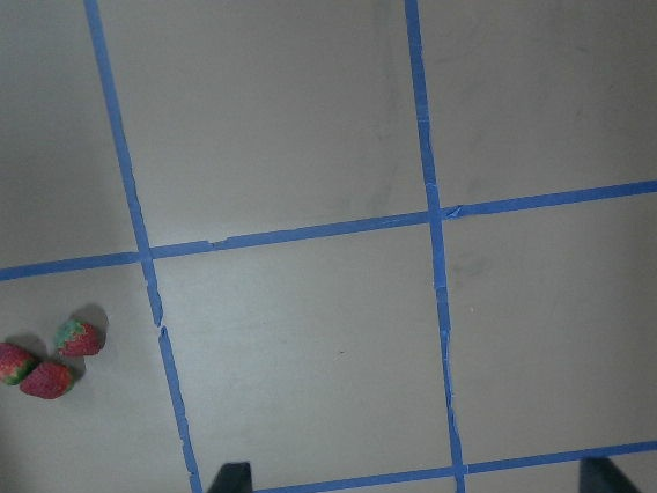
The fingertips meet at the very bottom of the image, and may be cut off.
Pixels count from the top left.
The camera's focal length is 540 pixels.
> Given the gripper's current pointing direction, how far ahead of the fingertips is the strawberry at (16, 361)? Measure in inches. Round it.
11 inches
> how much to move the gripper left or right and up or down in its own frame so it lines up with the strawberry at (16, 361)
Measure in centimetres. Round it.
Left 31 centimetres; down 4 centimetres
